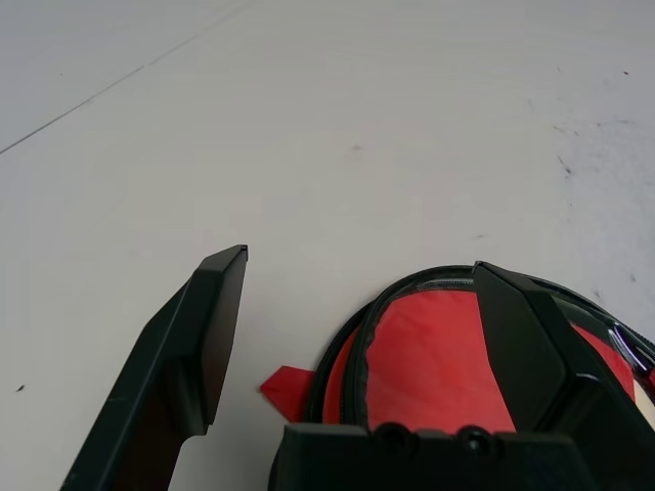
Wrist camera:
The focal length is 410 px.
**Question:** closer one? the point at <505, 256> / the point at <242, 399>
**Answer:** point at <242, 399>

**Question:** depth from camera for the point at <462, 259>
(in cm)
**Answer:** 23.9

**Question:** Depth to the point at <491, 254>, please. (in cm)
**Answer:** 24.1

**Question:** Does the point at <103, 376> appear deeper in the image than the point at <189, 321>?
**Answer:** yes

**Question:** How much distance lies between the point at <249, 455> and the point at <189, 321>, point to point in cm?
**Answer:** 12.8

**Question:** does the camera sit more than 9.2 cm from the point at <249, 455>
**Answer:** yes

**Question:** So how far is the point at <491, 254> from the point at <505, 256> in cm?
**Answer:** 0.8

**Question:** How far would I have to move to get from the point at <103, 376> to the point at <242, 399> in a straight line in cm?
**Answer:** 6.9

